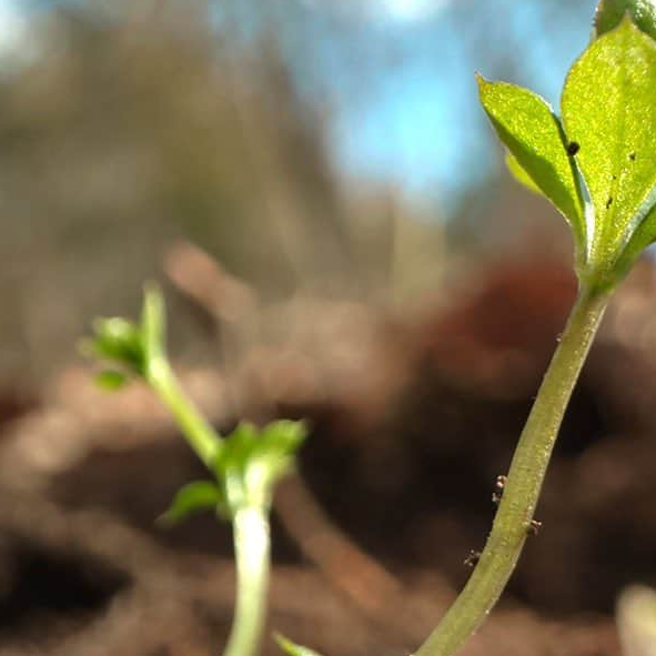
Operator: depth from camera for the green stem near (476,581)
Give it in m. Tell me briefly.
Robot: The estimated depth of the green stem near (476,581) from the camera is 0.117 m.
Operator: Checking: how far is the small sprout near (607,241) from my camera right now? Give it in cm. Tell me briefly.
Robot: The small sprout near (607,241) has a depth from the camera of 11.4 cm.
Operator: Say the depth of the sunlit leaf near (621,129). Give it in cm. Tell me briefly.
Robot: From the viewpoint of this photo, the sunlit leaf near (621,129) is 10.9 cm away.
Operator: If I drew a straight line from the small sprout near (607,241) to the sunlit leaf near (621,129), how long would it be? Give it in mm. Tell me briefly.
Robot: From the small sprout near (607,241) to the sunlit leaf near (621,129) it is 7 mm.
